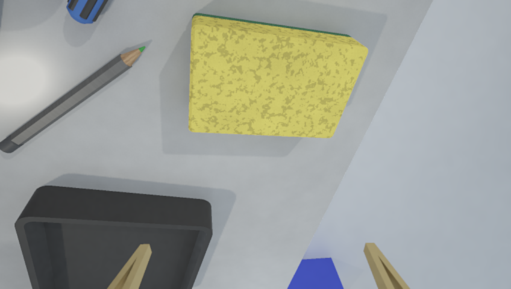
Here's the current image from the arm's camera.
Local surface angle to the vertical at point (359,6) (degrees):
90 degrees
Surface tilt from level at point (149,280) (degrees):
0 degrees
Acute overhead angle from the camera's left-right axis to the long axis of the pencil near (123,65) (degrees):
30 degrees
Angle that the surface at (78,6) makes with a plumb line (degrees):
82 degrees
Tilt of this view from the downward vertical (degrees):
39 degrees
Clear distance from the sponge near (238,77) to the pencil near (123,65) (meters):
0.029 m
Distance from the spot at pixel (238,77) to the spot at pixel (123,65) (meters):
0.076 m
